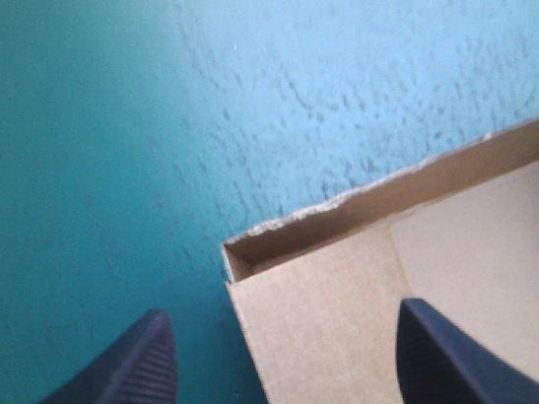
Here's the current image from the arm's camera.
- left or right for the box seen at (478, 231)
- right
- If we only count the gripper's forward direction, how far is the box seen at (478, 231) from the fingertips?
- 196 mm
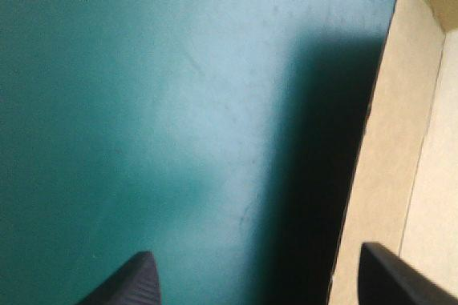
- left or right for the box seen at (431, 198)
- right
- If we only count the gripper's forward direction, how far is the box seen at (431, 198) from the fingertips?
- 155 mm
